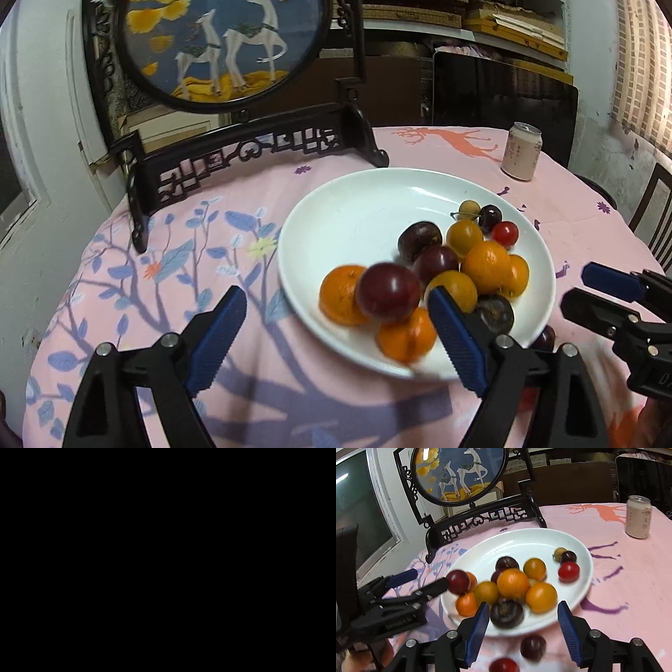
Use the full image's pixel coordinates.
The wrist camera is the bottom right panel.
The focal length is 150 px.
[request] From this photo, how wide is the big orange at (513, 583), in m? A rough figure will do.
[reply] 0.04 m
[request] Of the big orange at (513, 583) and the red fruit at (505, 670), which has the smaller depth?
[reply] The red fruit
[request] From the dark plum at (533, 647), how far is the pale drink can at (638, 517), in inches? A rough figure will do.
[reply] 12 in
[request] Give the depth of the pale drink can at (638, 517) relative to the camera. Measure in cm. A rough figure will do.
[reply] 24 cm
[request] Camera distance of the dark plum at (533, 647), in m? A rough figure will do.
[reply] 0.14 m
